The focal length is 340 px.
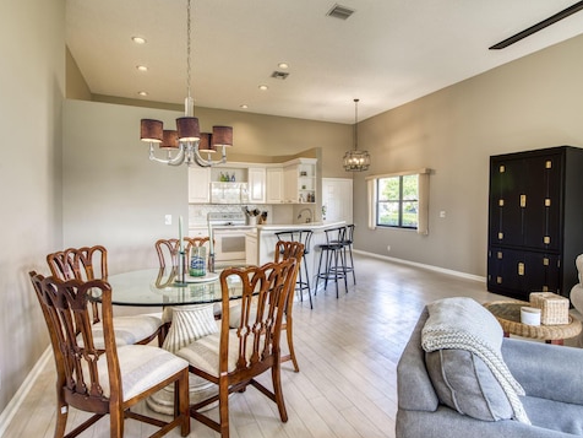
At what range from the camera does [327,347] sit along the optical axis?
334 cm

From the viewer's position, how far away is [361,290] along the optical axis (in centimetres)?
543

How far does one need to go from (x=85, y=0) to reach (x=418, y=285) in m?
5.93

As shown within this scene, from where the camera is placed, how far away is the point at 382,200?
8430mm

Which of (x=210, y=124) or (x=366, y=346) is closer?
(x=366, y=346)

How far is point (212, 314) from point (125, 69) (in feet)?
16.1

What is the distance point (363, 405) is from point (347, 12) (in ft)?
12.9

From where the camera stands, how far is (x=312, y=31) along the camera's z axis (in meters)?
4.29

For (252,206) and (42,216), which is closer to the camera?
(42,216)

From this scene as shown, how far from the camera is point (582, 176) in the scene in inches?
168

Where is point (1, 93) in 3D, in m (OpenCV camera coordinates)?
(-1.86, -0.81, 2.25)

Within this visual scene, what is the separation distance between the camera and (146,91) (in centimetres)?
680

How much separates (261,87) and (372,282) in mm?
4141

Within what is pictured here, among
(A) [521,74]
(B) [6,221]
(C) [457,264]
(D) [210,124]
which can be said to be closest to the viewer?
(B) [6,221]

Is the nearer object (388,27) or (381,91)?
(388,27)

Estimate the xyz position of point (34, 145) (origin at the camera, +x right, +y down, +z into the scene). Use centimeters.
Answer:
(-212, -62, 291)

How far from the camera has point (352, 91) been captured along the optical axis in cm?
670

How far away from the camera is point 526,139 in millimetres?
5066

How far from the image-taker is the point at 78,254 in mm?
2805

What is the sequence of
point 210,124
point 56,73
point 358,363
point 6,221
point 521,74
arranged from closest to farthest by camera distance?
point 6,221
point 358,363
point 56,73
point 521,74
point 210,124

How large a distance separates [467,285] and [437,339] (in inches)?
198

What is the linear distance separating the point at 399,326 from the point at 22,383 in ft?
11.1

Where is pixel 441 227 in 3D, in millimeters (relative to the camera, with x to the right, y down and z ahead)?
(2971, 160, 6642)
